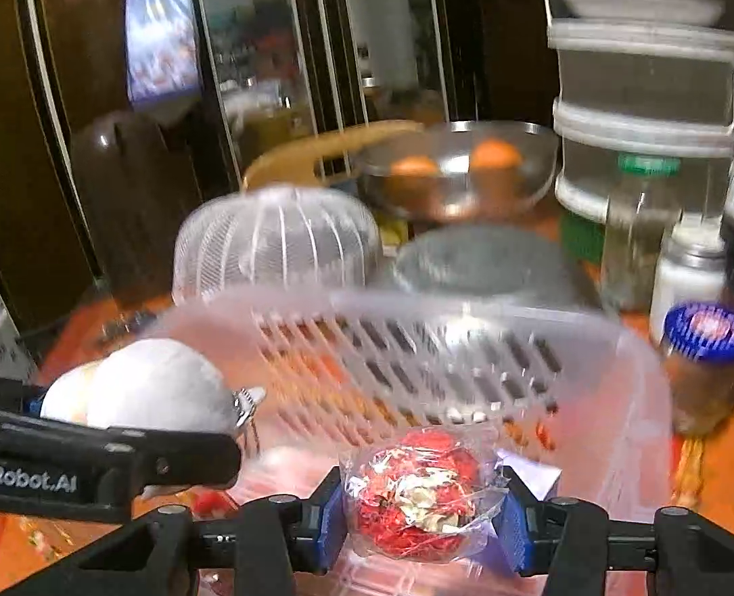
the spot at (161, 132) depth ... 65.1 cm
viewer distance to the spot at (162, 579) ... 6.0 cm
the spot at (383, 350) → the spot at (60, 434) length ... 20.1 cm
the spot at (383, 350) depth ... 28.6 cm
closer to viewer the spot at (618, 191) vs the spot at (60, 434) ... the spot at (60, 434)
